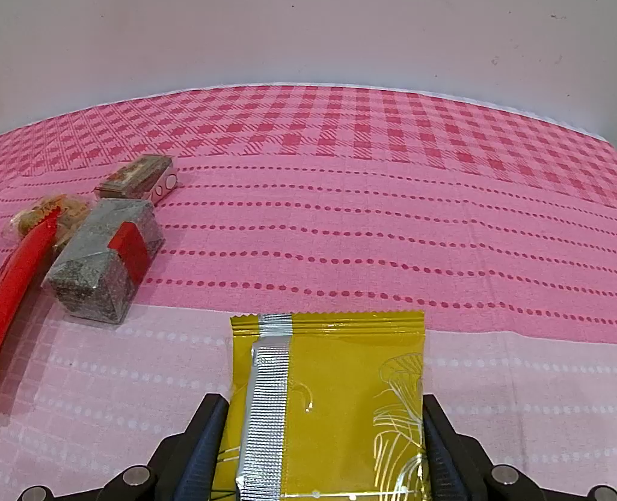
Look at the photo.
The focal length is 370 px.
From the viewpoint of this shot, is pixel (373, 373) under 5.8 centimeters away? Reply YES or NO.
NO
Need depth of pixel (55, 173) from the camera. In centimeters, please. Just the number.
26.5
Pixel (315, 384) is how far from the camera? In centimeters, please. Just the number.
10.5
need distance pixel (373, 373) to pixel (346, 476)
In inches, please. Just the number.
1.3
